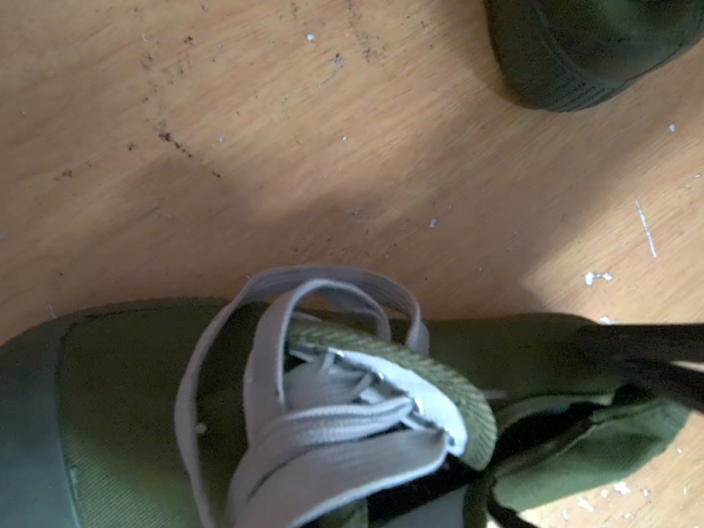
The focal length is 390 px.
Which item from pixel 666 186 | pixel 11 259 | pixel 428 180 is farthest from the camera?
pixel 666 186

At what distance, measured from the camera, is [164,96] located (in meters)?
0.152

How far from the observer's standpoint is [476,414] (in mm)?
105

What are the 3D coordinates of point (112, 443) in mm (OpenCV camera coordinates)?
(-70, 49, 105)

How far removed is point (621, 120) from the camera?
0.221m

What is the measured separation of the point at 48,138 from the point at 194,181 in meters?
0.053

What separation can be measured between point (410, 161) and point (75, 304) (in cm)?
15.1

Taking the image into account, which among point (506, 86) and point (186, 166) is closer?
point (186, 166)

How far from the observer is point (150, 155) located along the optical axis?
15.0cm

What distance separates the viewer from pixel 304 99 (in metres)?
0.169

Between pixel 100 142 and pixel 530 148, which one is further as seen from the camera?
pixel 530 148

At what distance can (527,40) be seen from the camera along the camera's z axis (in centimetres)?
17.2

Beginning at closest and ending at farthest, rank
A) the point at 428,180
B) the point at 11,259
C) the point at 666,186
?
the point at 11,259
the point at 428,180
the point at 666,186

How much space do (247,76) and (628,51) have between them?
14.1 cm

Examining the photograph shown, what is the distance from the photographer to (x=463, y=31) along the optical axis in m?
0.192

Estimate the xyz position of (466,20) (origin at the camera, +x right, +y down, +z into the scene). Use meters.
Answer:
(0.050, -0.101, 0.192)

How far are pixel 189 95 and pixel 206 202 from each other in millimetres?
39

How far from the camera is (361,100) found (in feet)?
0.581

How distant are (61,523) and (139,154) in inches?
4.74

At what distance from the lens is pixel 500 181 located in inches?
7.85

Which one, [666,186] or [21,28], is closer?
[21,28]

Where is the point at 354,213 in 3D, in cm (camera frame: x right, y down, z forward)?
(0.0, -2.0, 17.7)

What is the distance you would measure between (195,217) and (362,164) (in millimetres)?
75
